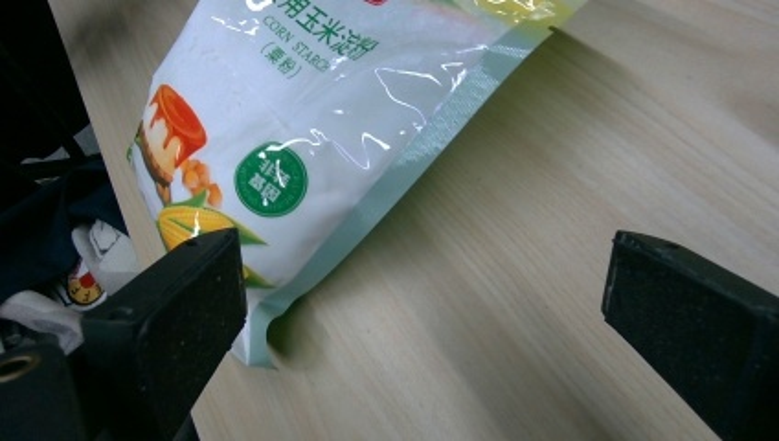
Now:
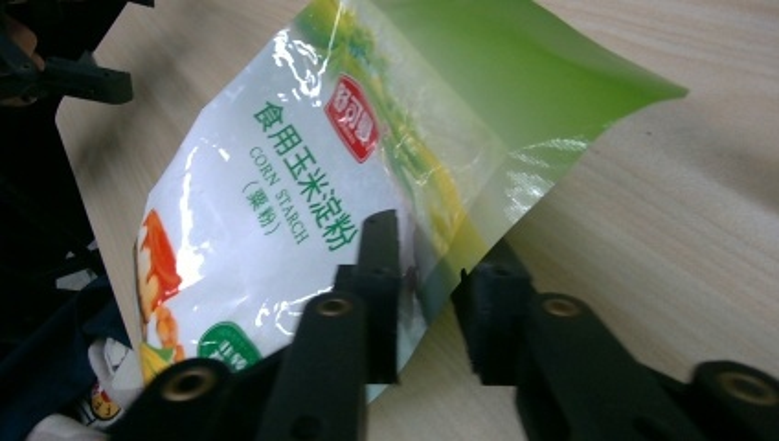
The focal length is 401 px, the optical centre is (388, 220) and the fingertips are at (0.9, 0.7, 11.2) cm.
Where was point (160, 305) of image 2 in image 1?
[186, 159]
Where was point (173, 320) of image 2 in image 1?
[203, 165]
